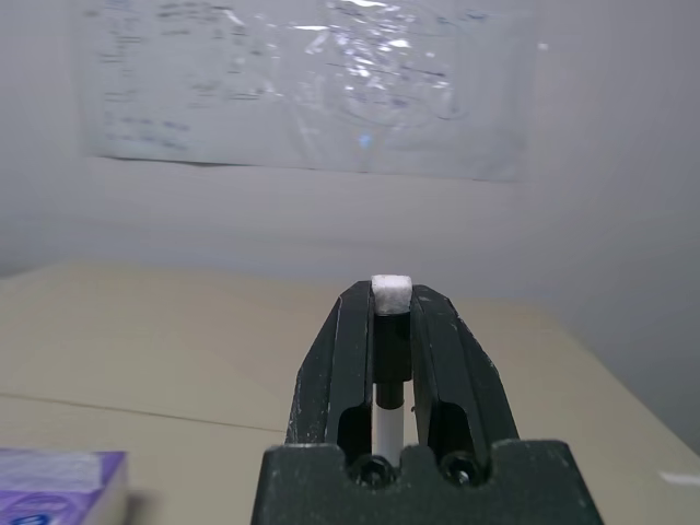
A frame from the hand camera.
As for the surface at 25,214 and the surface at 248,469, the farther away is the surface at 25,214.
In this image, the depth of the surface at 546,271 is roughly 4.0 ft.
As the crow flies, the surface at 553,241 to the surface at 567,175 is 0.6 ft.
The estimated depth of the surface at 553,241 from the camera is 3.9 ft.
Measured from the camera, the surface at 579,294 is 4.1 ft away.
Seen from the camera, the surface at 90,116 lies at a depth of 4.0 ft.
